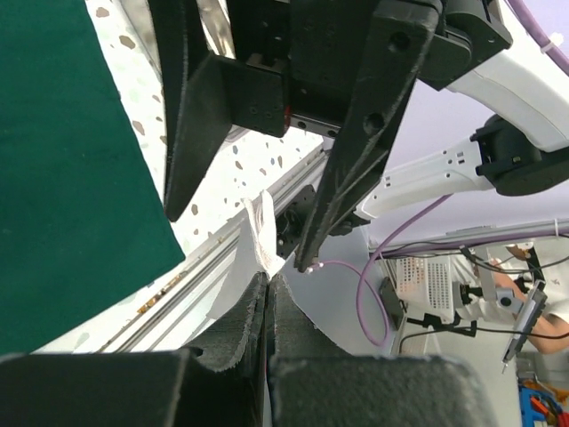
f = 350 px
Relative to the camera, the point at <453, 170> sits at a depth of 441 millimeters.
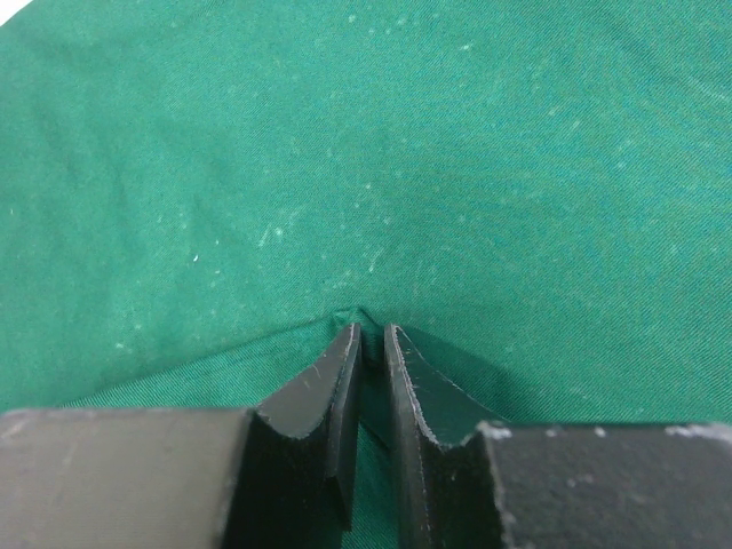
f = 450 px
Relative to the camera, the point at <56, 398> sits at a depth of 193 millimeters.
